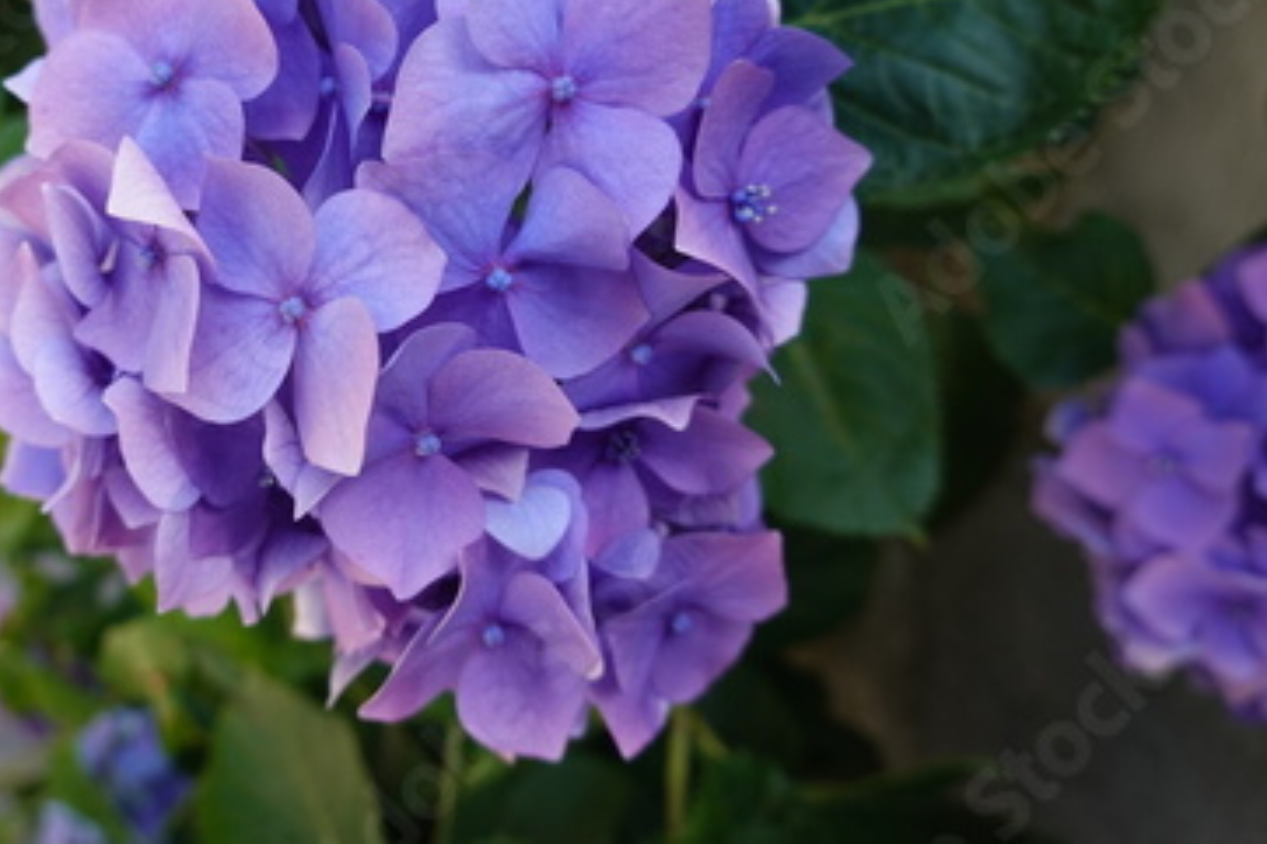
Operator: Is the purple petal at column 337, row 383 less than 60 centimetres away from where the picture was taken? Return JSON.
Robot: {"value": true}
